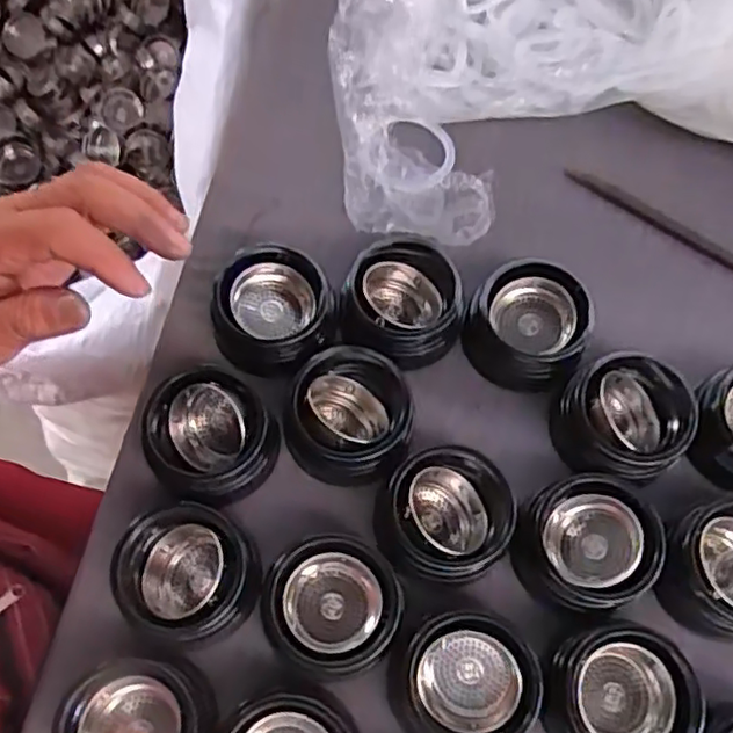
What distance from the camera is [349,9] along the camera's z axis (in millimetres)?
434

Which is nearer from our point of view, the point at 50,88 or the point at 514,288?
the point at 514,288

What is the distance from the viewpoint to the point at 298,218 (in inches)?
16.71

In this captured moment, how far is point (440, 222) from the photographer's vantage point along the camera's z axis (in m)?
0.42

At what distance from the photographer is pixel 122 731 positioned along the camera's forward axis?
1.021ft

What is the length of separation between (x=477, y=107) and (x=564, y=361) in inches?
6.67

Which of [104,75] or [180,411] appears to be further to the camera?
[104,75]

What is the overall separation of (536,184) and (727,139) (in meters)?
0.11

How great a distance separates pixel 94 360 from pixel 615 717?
1.492 ft

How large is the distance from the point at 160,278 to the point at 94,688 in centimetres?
37.5

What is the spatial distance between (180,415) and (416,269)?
14.7 centimetres

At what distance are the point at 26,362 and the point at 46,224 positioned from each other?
1.039ft

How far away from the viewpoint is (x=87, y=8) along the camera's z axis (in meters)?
0.87

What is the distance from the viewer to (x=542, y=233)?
43.2 cm

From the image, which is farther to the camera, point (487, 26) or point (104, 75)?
point (104, 75)

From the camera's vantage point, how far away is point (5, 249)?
11.97 inches

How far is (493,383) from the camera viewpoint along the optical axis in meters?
0.39

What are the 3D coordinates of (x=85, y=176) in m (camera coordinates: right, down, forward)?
(-0.121, -0.081, 0.318)

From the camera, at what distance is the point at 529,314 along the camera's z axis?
39.8 cm

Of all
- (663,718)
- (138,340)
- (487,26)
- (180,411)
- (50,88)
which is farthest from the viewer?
(50,88)

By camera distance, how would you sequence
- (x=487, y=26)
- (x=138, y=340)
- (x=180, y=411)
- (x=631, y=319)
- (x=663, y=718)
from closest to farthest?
(x=663, y=718) → (x=180, y=411) → (x=631, y=319) → (x=487, y=26) → (x=138, y=340)

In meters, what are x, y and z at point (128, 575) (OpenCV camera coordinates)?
(-0.106, 0.093, 0.319)

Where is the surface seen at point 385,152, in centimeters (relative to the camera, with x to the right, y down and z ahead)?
(1.1, -12.1, 42.4)
